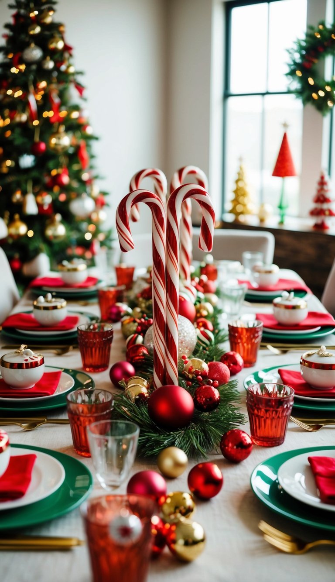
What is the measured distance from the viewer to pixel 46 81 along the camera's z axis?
12.5 feet

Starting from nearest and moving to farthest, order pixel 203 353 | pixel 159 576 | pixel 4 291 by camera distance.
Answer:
pixel 159 576, pixel 203 353, pixel 4 291

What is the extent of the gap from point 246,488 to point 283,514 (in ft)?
0.35

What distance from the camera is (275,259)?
14.5 ft

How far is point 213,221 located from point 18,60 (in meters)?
3.16

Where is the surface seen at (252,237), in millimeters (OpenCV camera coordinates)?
(450, -282, 2998)

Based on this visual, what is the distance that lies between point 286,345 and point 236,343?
233mm

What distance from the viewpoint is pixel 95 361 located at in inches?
51.3

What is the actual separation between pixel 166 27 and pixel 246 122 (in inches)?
47.2

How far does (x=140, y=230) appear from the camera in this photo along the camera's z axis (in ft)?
18.1

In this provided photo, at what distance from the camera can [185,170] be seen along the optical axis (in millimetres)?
1718

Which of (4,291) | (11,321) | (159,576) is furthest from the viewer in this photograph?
(4,291)

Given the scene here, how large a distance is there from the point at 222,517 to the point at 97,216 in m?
3.76

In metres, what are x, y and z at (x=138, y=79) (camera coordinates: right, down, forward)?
(-0.27, -1.93, 5.18)

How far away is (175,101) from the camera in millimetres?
5383

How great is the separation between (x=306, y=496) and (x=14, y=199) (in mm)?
3385

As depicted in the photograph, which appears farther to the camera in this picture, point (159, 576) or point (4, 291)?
point (4, 291)

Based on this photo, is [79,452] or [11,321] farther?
[11,321]

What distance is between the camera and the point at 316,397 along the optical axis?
1092 millimetres

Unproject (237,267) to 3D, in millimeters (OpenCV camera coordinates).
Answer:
(300, -100, 2410)

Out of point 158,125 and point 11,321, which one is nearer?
point 11,321

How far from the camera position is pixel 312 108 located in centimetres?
434

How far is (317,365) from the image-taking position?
110 cm
